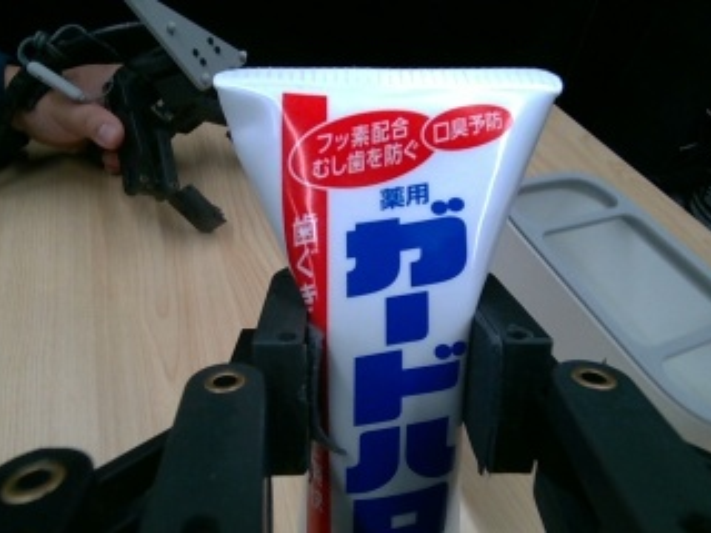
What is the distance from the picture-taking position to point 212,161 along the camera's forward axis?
0.438 meters

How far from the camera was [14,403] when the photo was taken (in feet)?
0.866

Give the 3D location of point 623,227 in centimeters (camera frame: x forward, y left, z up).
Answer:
(26.9, -14.7, 2.1)

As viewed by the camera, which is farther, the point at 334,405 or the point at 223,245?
the point at 223,245

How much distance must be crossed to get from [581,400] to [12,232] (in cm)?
40.8

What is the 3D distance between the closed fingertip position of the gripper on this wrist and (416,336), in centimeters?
3.1

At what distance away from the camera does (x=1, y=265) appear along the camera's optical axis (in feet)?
1.077

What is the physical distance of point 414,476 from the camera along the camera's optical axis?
8.9 centimetres

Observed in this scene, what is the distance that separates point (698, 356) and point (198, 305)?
0.280 metres

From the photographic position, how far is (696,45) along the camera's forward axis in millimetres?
1389

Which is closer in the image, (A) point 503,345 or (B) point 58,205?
(A) point 503,345

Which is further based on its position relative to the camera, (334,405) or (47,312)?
(47,312)

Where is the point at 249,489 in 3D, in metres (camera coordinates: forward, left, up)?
(0.050, 0.011, -0.024)

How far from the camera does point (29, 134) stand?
370 millimetres

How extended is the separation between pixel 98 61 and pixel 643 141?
170.0cm

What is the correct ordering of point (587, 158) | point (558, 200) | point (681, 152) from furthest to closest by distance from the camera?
point (681, 152) → point (587, 158) → point (558, 200)

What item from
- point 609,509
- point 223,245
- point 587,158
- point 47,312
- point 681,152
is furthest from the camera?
point 681,152

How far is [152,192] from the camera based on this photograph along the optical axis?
33.3cm

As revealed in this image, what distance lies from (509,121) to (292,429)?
5.9 centimetres

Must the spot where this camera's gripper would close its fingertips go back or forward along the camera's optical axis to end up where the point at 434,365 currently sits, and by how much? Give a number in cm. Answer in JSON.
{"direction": "back", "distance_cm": 2.8}

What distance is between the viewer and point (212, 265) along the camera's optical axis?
35.2 cm

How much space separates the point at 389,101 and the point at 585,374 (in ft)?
0.163

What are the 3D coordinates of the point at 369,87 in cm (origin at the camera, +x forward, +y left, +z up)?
(7.1, -0.2, 2.6)

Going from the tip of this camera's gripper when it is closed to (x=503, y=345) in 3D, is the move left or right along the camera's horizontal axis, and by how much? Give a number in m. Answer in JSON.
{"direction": "right", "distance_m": 0.018}

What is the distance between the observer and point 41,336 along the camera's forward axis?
295 mm

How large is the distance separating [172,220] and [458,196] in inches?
13.51

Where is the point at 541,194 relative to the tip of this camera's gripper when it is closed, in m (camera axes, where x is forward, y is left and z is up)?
(0.159, -0.098, 0.049)
